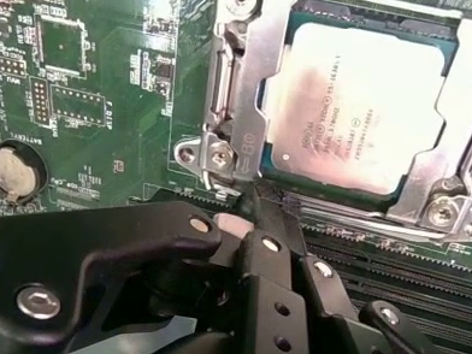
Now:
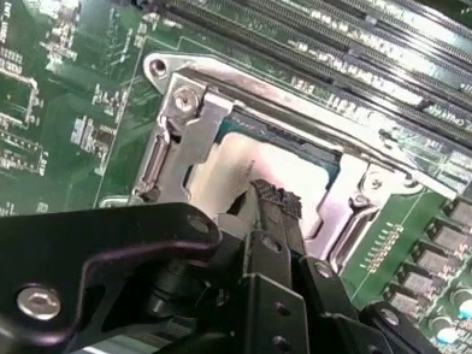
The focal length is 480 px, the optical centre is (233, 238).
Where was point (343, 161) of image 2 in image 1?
[463, 33]
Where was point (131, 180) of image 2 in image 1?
[200, 114]
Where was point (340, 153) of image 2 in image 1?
[456, 22]
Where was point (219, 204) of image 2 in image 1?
[303, 123]
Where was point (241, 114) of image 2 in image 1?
[315, 1]
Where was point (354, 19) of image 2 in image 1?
out of view
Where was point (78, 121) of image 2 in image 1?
[133, 57]
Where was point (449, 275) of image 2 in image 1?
out of view
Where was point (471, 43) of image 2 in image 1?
out of view
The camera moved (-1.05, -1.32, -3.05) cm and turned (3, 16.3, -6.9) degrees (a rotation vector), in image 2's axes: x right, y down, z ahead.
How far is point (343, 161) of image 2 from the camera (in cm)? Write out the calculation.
In image 1: (463, 33)
Lens distortion: small
Corrected for the turn = (463, 33) rotated by (-3, -16.3, 6.9) degrees = (328, 97)
Shift in y = 97 - 161 = -64 px
Pixels from centre = 97 - 238 = -141 px
Depth = (focal length * move down - pixels from centre * move ahead) / shift = (480 * (-1.32) - (-141) * (-3.05)) / (-64) = (-633.6 - 430.05) / (-64) = -1063.65 / (-64) = 16.6 cm
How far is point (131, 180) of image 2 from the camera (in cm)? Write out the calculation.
In image 1: (200, 114)
Lens distortion: small
Corrected for the turn = (200, 114) rotated by (-3, -16.3, 6.9) degrees = (73, 123)
Shift in x = 73 - 131 = -58 px
Pixels from centre = 73 - 233 = -160 px
Depth = (focal length * move right - pixels from centre * move ahead) / shift = (480 * (-1.05) - (-160) * (-3.05)) / (-58) = (-504 - 488) / (-58) = -992 / (-58) = 17.1 cm
